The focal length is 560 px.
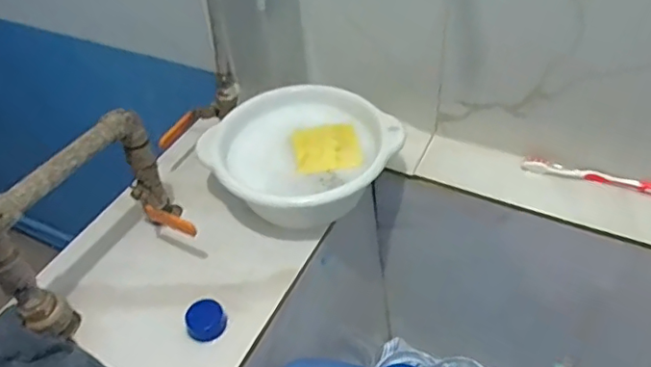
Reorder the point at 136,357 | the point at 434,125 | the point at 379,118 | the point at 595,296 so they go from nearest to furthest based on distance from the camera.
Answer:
the point at 136,357 → the point at 379,118 → the point at 434,125 → the point at 595,296

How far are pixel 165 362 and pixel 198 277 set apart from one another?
0.145 metres

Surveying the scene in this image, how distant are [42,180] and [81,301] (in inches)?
6.61

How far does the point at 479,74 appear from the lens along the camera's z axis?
0.666 m

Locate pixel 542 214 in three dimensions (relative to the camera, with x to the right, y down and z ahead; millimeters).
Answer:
(273, 38, 692)

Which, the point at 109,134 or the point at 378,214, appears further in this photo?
the point at 378,214

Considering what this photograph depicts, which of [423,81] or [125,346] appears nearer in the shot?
[125,346]

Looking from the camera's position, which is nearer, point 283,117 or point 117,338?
point 117,338

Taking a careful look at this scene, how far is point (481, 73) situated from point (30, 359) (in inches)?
22.53

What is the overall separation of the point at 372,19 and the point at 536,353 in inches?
23.36

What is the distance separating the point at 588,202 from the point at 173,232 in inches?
19.88

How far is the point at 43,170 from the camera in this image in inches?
19.80

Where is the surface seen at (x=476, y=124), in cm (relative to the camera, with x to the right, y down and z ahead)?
(19.5, -7.6, 71.1)

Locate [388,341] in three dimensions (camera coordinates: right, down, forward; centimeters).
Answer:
(10.8, 26.7, 94.7)

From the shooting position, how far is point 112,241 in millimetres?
664

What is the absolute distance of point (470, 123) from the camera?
71.4 centimetres

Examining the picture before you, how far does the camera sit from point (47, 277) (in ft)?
2.057

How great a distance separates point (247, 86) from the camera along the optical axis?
0.786 meters

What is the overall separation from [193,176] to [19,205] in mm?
293

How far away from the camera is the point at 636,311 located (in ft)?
2.598

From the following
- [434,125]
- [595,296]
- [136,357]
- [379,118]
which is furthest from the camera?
[595,296]

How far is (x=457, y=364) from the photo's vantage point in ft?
2.860

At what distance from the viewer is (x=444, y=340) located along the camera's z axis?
95.3cm
